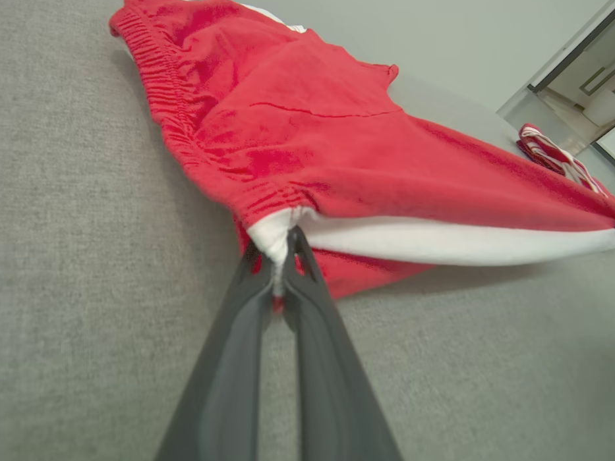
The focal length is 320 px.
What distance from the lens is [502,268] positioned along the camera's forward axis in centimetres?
24.7

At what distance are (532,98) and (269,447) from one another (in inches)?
177.93

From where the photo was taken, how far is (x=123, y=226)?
0.394ft

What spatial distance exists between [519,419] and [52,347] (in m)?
0.223

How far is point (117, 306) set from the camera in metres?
0.105

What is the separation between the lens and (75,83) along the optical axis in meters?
0.146

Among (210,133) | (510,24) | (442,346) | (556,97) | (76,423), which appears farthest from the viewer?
(556,97)

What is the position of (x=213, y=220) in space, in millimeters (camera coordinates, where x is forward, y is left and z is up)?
(143, 43, 5)

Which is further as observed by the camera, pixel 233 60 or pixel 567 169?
pixel 567 169

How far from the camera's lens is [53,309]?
0.095 metres

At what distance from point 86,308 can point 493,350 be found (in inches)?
8.19

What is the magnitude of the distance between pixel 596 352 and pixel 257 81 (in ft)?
1.052

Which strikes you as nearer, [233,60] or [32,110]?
[32,110]

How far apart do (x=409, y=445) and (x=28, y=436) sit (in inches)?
5.41

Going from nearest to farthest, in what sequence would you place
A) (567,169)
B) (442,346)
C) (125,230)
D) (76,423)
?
(76,423)
(125,230)
(442,346)
(567,169)

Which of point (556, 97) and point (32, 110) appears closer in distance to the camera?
point (32, 110)

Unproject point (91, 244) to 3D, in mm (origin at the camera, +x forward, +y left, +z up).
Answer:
(111, 80, -5)

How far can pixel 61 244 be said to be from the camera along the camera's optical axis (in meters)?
0.105

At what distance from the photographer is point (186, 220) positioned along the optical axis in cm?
13.6

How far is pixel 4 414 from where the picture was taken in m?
0.077

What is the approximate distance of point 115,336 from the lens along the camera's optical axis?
101 mm

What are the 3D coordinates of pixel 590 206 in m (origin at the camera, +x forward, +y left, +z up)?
(0.269, -0.219, 0.019)

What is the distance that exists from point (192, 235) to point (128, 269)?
0.098ft
